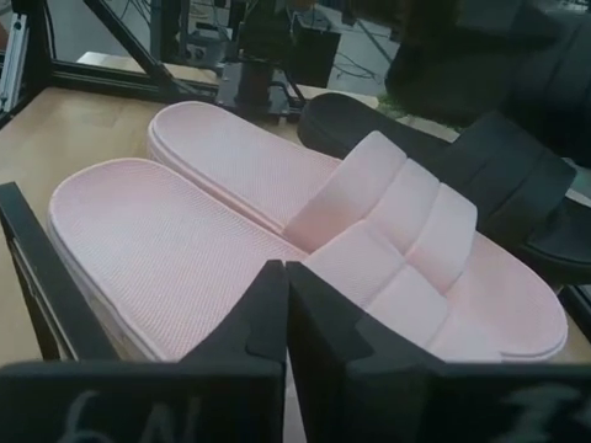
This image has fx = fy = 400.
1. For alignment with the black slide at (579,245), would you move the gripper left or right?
Right.
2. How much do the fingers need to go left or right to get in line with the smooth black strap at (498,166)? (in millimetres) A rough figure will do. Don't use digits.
One hundred forty-three millimetres to the right.
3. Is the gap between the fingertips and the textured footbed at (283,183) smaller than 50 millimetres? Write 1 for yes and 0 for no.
0
